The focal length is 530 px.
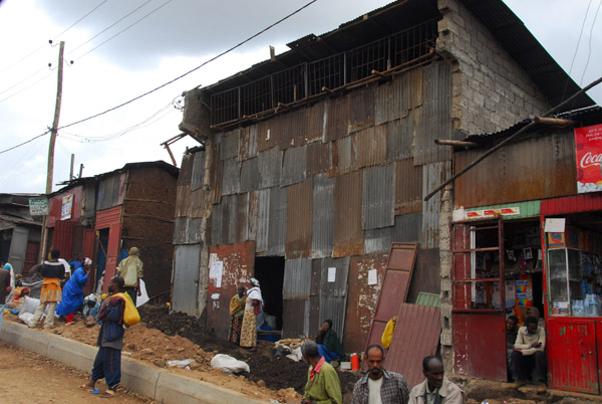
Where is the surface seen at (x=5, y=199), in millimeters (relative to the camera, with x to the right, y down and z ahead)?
(-16178, -137, 29156)

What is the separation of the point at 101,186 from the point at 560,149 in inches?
699

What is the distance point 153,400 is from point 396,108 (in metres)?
7.17

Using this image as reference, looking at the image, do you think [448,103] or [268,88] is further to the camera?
[268,88]

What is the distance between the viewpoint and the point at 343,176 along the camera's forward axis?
39.1ft

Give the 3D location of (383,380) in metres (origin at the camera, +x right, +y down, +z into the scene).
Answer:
(0.71, 1.53, 4.57)

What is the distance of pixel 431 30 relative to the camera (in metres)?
10.9

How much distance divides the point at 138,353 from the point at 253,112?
25.4ft

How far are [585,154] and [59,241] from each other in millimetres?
20397

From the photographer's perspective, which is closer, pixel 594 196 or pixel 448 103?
pixel 594 196

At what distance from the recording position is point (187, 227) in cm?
1642

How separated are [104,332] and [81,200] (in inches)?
614

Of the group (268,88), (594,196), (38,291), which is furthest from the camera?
(38,291)

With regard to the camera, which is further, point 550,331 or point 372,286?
point 372,286

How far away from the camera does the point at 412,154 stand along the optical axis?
10.5m

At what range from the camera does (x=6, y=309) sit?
1476cm

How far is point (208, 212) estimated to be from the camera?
1560cm

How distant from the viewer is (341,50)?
12.6 m

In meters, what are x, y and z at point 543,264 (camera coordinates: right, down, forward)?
(3.81, 0.99, 8.37)

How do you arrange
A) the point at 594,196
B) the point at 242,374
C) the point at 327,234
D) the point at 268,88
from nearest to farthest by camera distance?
the point at 594,196 < the point at 242,374 < the point at 327,234 < the point at 268,88

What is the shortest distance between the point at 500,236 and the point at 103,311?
636 cm

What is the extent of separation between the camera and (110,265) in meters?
19.4

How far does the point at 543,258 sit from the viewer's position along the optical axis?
27.6 ft
